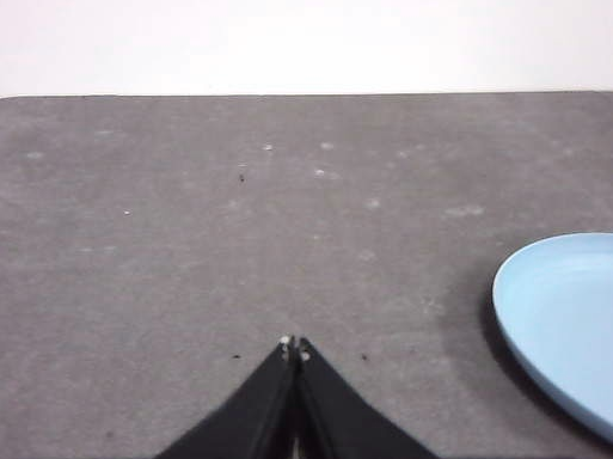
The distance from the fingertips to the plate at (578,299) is 11 inches.
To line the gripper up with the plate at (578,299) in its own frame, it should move 7 inches right and 3 inches down.
